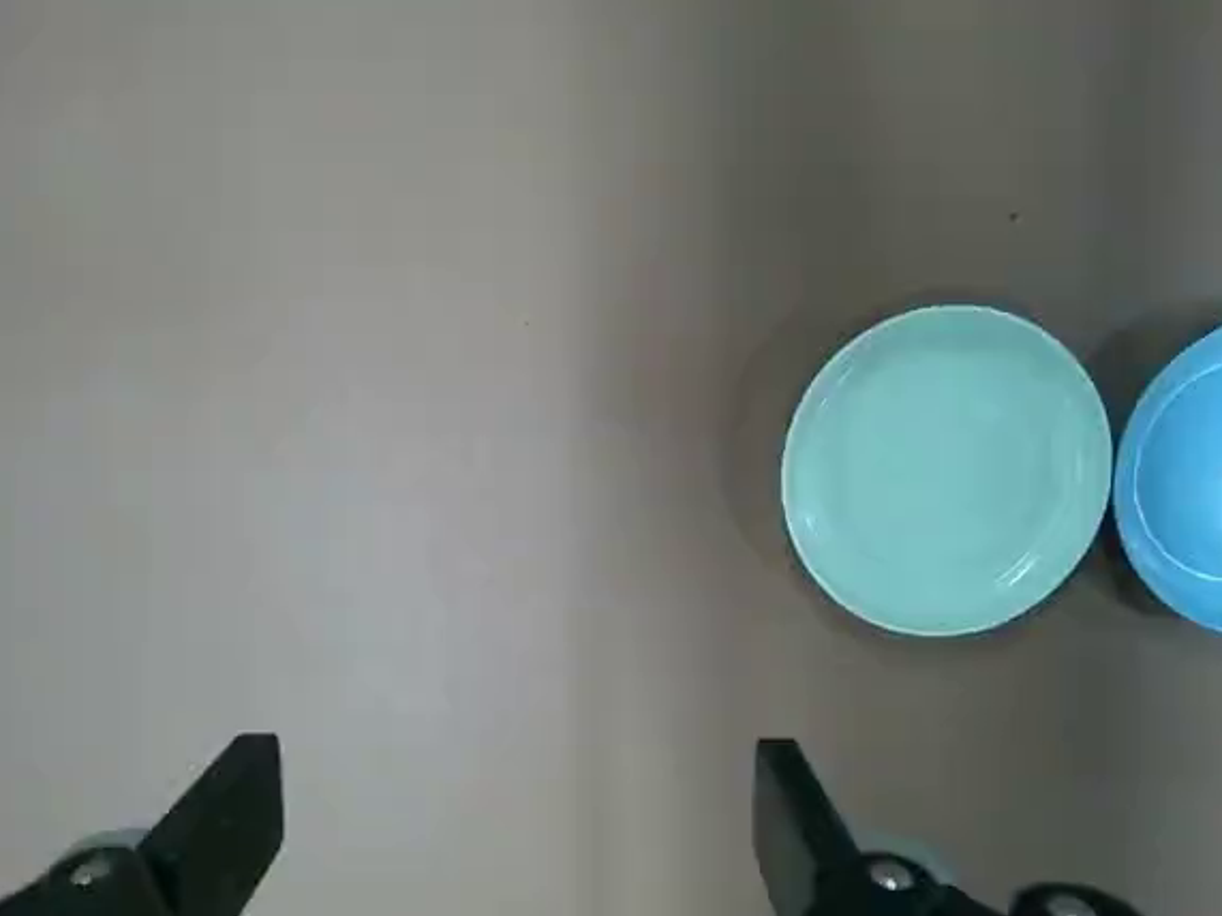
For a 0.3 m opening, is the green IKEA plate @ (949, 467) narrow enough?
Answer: Yes.
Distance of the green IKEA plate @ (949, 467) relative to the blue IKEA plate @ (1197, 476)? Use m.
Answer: 0.154
